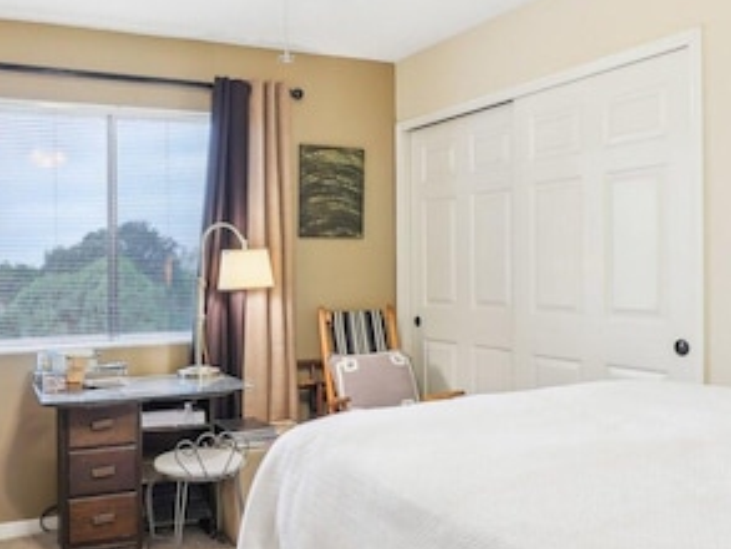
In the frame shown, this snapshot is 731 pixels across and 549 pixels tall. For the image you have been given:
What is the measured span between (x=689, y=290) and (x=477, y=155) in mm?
1423

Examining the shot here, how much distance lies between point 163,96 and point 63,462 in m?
1.98

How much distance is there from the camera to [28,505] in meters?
3.52

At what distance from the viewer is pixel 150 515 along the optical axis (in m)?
3.64

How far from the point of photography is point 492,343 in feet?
13.3

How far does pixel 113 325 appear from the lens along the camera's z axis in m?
3.84

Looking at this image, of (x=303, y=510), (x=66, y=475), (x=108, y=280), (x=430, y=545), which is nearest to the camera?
(x=430, y=545)

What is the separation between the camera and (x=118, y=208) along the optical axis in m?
3.85

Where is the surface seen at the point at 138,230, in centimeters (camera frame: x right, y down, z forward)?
(-125, -24, 391)

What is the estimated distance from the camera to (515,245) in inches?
154

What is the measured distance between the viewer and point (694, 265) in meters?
3.06

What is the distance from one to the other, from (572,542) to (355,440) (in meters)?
0.67

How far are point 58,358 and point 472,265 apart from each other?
2230 millimetres

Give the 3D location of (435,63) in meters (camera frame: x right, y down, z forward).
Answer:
(0.37, -1.21, 4.37)

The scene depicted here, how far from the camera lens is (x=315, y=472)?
1729 millimetres

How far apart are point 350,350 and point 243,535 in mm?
2487

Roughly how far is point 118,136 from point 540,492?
10.3ft

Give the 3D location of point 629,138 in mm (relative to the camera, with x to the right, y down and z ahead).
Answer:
(1059, -564, 3304)

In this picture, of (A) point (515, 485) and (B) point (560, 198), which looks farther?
(B) point (560, 198)

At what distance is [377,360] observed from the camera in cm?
426

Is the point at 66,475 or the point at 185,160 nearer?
the point at 66,475

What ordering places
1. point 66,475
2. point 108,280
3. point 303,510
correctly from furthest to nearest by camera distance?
point 108,280 > point 66,475 > point 303,510
